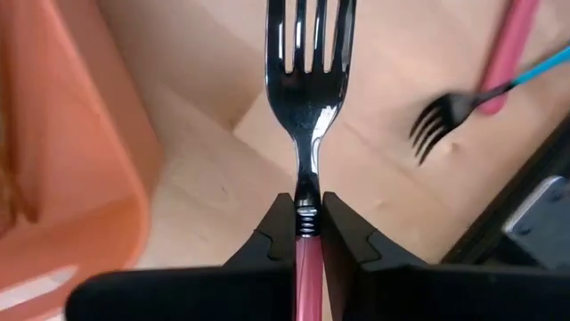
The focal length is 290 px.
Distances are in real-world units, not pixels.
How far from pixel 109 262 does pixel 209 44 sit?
0.391 ft

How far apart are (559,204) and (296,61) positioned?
22.5 cm

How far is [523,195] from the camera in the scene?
0.663ft

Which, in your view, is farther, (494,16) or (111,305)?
(494,16)

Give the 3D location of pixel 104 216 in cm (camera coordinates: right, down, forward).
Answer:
(-10.0, 3.2, 16.0)

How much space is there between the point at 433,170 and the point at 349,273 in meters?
0.163

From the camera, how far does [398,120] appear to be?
191 millimetres

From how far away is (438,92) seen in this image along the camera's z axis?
0.190 m

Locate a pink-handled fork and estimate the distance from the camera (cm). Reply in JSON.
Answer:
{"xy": [307, 89], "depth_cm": 9.4}

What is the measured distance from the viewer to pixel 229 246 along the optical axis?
0.642ft

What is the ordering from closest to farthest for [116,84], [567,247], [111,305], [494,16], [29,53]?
1. [111,305]
2. [116,84]
3. [29,53]
4. [494,16]
5. [567,247]

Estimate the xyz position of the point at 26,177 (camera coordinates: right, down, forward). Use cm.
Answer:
(-14.5, 1.0, 16.1)

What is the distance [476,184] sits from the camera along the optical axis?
213mm

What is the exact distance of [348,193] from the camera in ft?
0.653

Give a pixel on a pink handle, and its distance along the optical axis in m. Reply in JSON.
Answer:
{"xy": [512, 48], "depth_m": 0.183}

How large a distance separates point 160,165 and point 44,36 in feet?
0.282

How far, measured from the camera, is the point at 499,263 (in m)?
0.189

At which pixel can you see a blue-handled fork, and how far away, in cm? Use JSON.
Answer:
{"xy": [441, 126], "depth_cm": 19.2}

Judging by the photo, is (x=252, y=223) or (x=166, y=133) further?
(x=252, y=223)

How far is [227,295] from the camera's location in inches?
1.40
